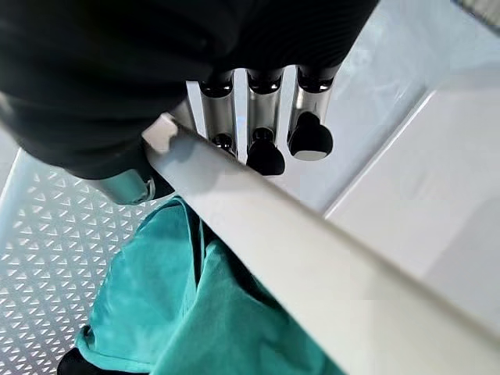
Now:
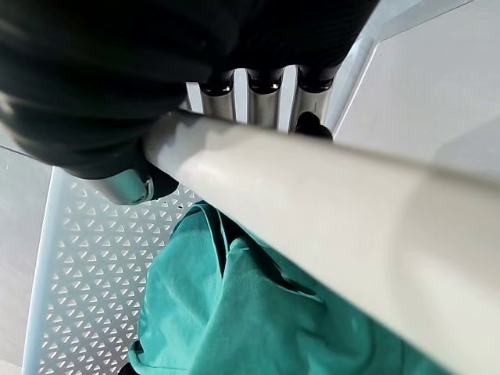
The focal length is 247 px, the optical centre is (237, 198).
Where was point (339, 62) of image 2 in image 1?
on the gripper
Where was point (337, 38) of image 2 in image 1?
on the gripper
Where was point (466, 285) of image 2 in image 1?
out of view
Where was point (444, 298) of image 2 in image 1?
out of view
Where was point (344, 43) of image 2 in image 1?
on the gripper
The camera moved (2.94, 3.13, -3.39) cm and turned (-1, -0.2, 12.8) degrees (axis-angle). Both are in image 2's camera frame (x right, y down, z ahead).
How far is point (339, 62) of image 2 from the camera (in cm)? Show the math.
In image 1: it moves with the camera, so can't triangulate
Depth ≈ 9.0 cm
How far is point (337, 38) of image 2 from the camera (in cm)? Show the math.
In image 1: it moves with the camera, so can't triangulate
Depth ≈ 7.2 cm
